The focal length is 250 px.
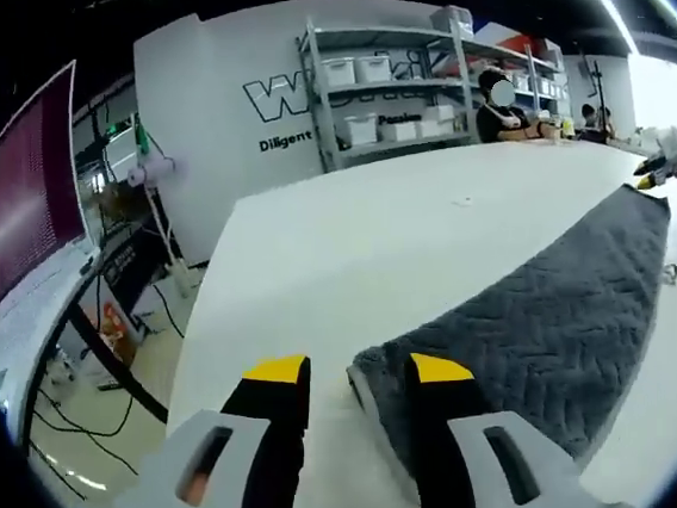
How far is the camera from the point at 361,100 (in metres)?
2.348

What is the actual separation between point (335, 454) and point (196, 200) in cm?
259.4

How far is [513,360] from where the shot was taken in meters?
0.126

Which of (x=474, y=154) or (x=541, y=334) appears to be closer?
(x=541, y=334)

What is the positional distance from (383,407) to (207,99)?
8.798ft

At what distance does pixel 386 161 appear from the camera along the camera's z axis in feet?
3.071

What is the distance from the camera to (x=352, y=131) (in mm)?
2041

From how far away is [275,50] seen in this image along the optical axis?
6.160ft

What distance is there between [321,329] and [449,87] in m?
3.366

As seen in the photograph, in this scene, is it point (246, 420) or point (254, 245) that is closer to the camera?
point (246, 420)

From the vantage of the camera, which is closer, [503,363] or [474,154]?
[503,363]

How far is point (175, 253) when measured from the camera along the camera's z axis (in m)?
2.268

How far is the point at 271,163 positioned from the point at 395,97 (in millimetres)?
1568

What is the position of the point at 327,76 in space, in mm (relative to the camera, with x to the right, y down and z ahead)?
(-114, -1395, 1649)

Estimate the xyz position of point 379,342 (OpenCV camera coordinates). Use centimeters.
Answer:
(3.3, 7.2, 19.5)

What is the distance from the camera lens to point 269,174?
241.0cm

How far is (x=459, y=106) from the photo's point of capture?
257.1cm
